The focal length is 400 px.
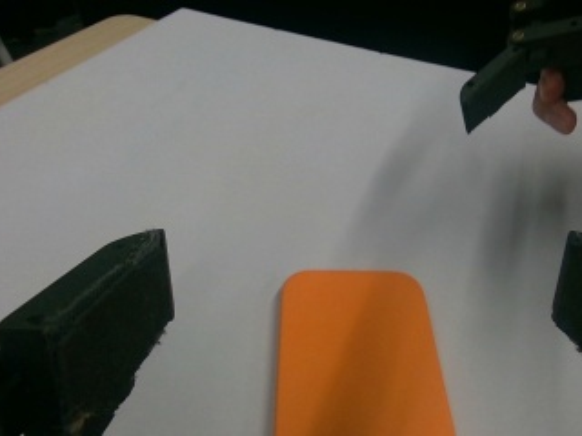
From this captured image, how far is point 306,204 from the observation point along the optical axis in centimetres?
26.2

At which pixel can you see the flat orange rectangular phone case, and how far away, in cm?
(361, 349), 18.2 cm

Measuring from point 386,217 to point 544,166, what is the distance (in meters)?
0.14

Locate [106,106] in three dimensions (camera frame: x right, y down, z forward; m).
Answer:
(-0.150, -0.092, 0.338)

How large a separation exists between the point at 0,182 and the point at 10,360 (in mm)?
270

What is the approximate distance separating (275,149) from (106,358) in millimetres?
243

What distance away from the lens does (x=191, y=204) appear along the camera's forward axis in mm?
263

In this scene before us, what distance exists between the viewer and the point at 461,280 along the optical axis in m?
0.22

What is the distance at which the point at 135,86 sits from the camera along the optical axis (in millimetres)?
359

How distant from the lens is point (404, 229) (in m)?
0.25

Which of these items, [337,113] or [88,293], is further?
[337,113]

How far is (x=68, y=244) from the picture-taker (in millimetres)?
242

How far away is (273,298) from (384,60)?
0.29 m

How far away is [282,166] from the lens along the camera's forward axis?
0.941ft

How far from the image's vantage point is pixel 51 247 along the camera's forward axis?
24.0 cm

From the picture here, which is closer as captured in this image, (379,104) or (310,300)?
(310,300)

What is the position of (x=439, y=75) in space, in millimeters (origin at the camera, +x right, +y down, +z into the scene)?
(146, -140, 375)

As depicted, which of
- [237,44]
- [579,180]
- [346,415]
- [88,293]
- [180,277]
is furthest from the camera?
[237,44]
